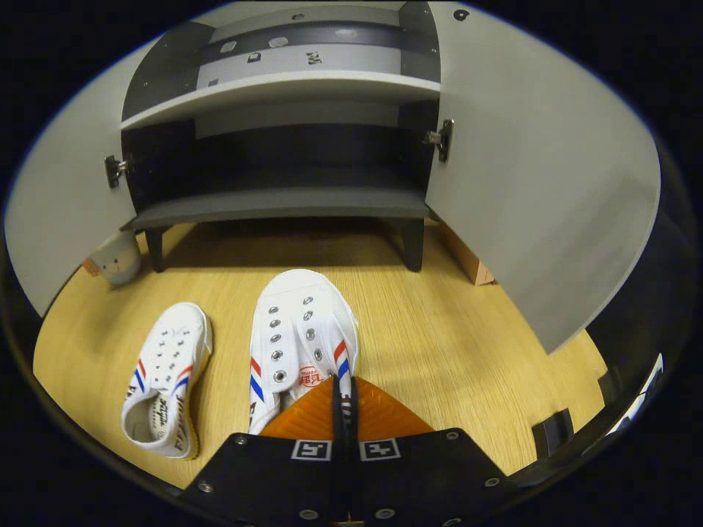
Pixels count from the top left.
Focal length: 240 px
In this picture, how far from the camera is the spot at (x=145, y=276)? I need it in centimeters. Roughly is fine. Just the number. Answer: 35
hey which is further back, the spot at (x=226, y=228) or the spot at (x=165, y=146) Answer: spot at (x=226, y=228)
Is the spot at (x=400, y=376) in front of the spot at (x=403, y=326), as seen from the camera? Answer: Yes.
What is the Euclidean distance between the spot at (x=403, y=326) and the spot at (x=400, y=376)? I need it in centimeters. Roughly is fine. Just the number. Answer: 8
